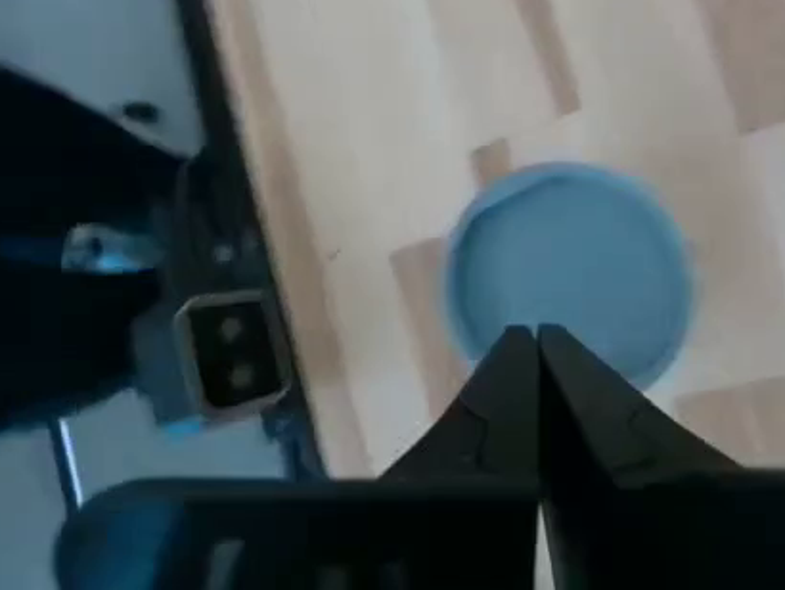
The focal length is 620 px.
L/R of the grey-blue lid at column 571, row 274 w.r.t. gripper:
Right.
